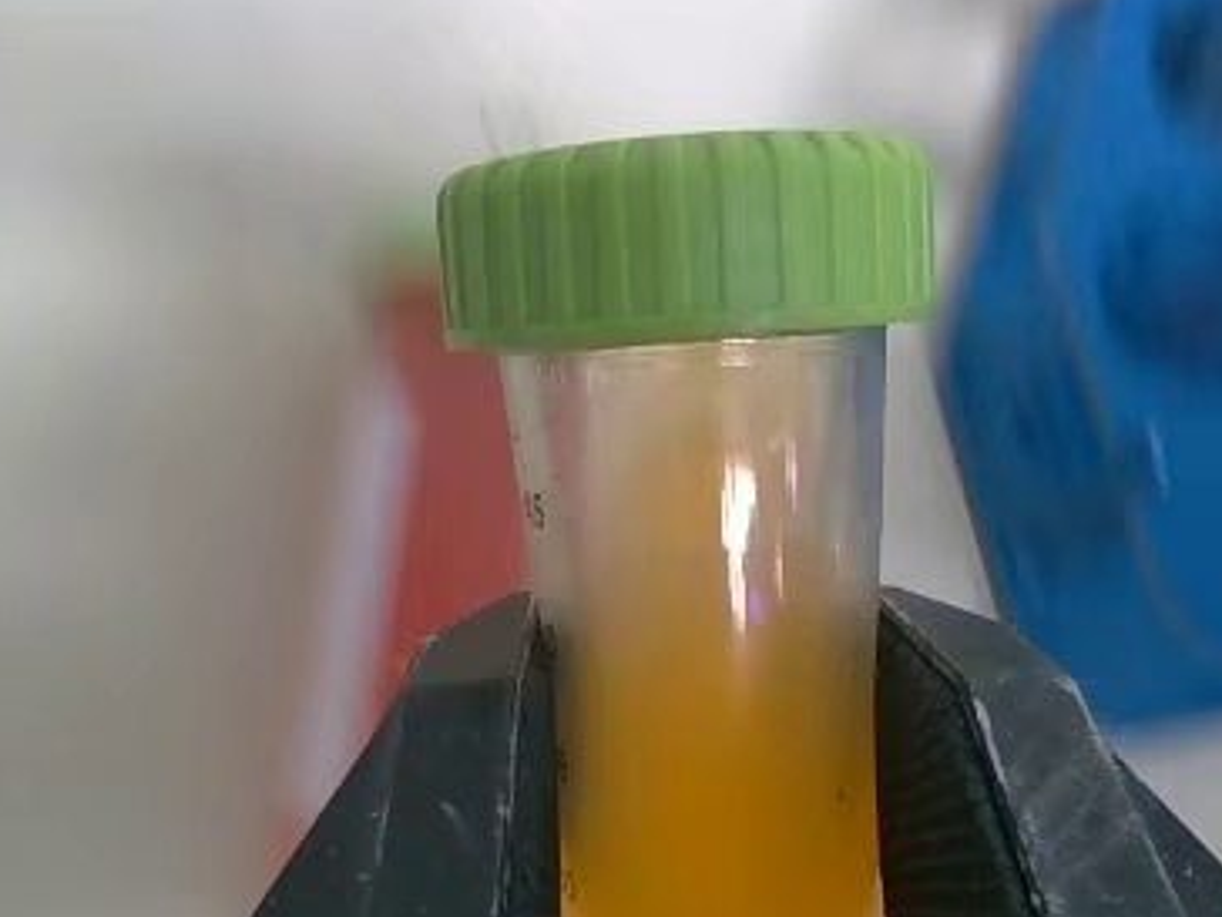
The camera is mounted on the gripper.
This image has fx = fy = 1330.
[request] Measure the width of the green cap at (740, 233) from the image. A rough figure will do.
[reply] About 1 cm.
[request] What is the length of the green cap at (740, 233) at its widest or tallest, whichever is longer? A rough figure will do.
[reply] About 3 cm.
